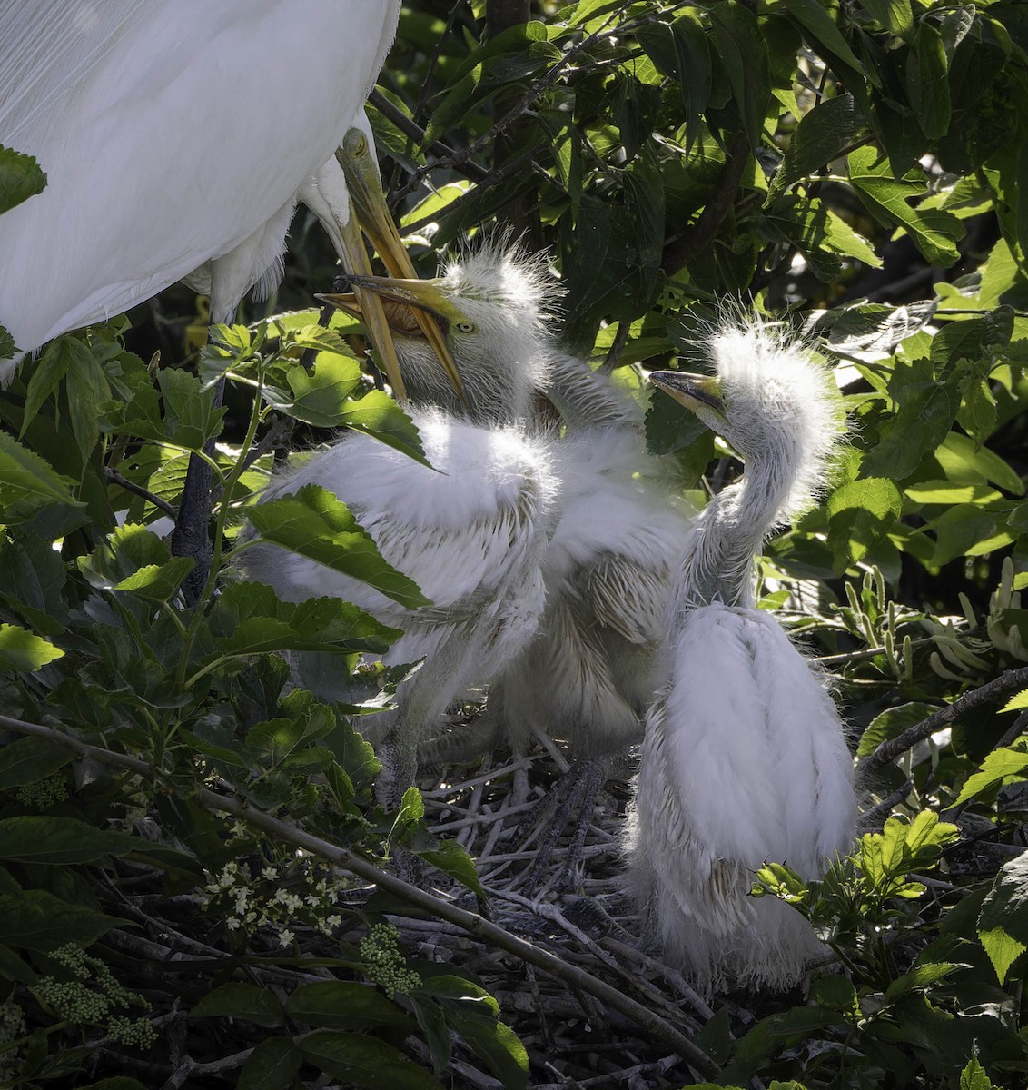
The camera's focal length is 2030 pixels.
Okay, the spot at 268,634 versus the spot at 762,916: which one's closer to the camera?
spot at 268,634
What distance separates the spot at 509,67 from the green leaf at 291,625 in centimeters?
44.2
Estimate the distance between the camera and the green leaf at 291,625. (in centimeters)
86.5
